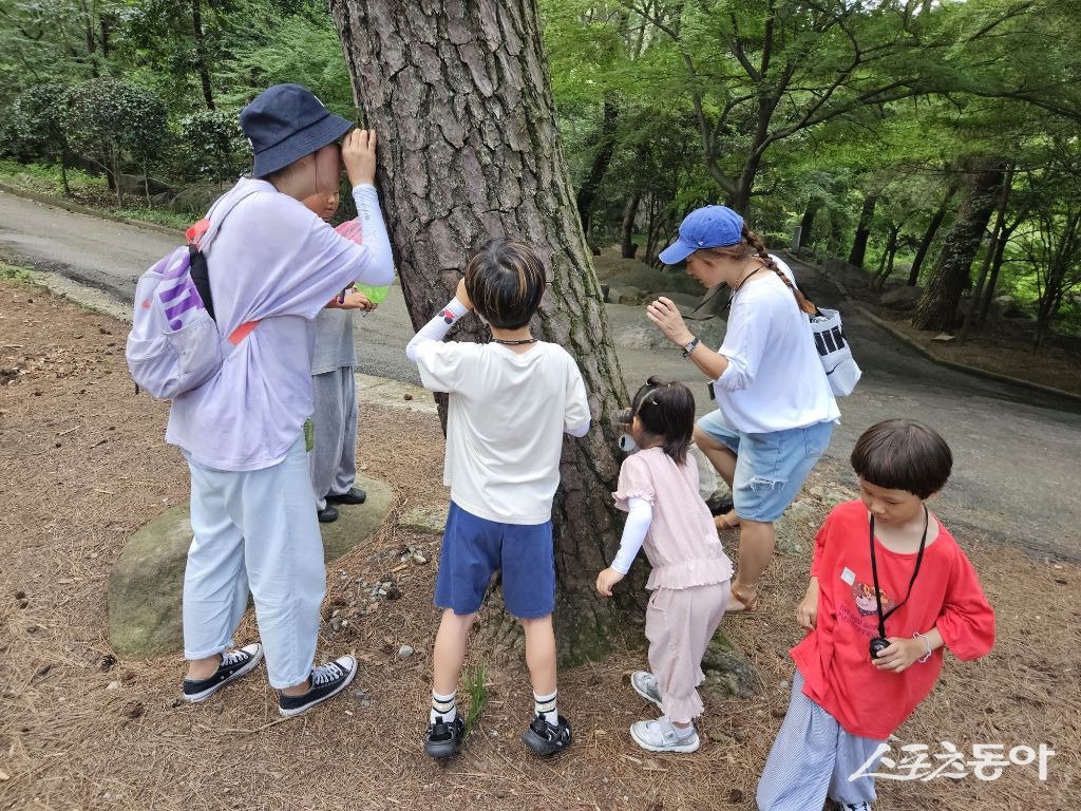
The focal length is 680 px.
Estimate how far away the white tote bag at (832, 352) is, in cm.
277.0
